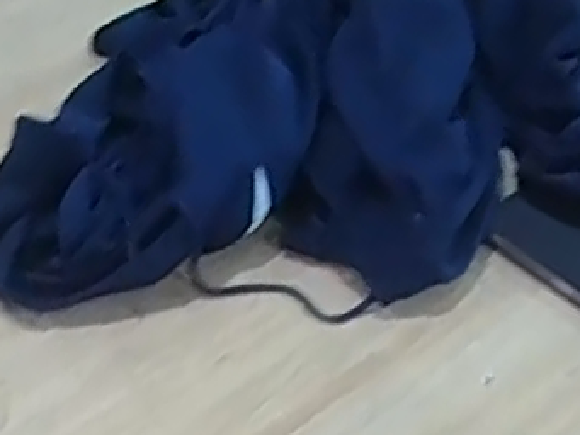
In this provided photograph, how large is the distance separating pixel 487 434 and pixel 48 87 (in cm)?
45.3

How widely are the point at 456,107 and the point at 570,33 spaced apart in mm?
140

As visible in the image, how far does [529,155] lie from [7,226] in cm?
36.9

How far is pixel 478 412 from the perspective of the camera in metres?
0.622

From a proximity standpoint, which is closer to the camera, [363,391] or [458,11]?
[363,391]

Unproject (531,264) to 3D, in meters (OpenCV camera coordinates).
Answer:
(0.165, 0.032, 0.698)

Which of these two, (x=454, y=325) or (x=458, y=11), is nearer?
(x=454, y=325)

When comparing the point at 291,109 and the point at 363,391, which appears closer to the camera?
the point at 363,391

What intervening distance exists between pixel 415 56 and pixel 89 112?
241mm

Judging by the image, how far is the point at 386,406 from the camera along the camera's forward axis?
62.3 centimetres

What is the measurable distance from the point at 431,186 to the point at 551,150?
4.79 inches

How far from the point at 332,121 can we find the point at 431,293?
136 mm

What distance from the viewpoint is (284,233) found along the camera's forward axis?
0.706 metres

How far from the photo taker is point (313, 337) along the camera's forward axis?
2.173 feet

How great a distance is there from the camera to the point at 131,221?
25.88 inches

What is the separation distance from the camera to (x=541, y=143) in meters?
0.752

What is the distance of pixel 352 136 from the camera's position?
0.695 m

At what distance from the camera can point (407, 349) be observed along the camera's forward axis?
2.165 ft

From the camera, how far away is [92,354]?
652mm

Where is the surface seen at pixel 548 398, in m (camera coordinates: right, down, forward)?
(0.159, 0.111, 0.625)

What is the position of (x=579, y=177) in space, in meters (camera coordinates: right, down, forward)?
(0.204, -0.028, 0.723)
